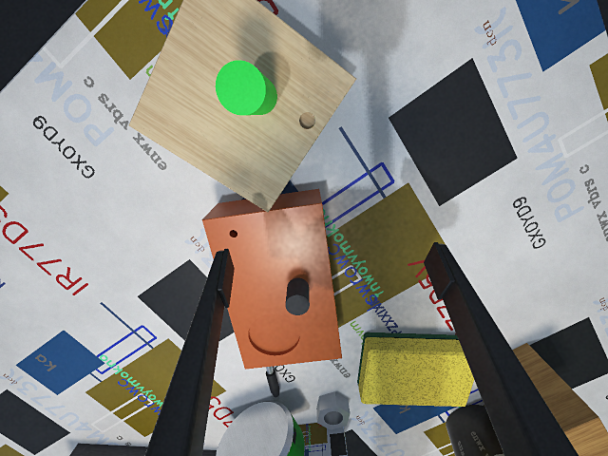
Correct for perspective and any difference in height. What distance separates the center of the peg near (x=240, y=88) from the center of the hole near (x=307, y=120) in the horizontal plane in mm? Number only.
28

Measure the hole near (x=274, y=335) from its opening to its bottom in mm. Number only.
4

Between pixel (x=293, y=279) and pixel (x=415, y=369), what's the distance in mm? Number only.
155

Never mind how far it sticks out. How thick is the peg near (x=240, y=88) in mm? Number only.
19

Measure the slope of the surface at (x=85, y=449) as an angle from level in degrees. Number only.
90

